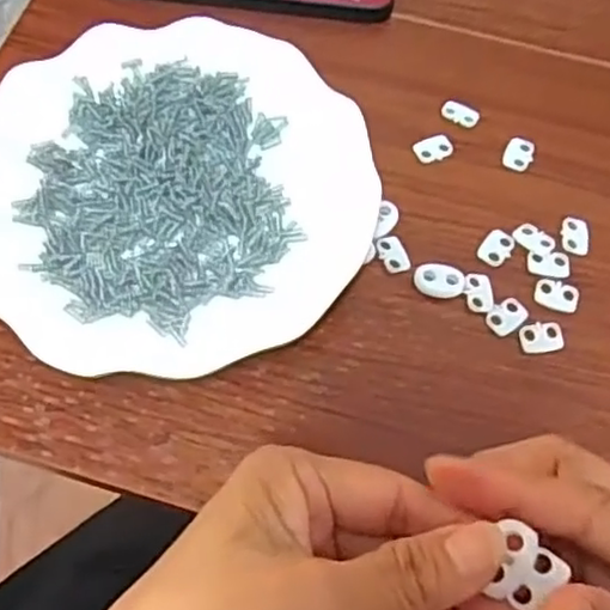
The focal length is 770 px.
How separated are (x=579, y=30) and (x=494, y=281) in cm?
17.6

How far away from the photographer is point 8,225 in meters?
0.334

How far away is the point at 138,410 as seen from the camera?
0.321 meters

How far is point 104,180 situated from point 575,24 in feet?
0.917

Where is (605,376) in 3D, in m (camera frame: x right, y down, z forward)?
(0.129, 0.030, 0.343)

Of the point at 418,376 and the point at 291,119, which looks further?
the point at 291,119

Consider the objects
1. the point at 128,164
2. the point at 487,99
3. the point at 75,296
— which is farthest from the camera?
the point at 487,99

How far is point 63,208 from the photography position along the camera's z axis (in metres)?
0.348

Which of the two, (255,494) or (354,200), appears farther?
(354,200)

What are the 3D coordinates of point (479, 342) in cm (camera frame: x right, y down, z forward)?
(7.6, 1.6, 34.6)

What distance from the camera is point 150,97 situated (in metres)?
0.375

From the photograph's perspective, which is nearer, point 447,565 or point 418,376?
point 447,565

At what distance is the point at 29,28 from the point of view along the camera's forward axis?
40.9cm

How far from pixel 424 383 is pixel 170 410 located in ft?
0.357

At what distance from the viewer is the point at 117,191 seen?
353mm

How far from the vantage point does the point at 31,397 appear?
319 mm

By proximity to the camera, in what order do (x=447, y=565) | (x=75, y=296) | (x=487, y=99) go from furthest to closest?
1. (x=487, y=99)
2. (x=75, y=296)
3. (x=447, y=565)

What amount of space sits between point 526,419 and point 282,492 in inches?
5.56

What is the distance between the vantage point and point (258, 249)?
348 millimetres

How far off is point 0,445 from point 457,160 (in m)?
0.250

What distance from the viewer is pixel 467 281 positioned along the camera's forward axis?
35.5 centimetres

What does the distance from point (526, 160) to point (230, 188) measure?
15.0 cm

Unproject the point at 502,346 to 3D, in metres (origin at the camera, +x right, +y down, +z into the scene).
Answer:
(0.087, 0.018, 0.346)
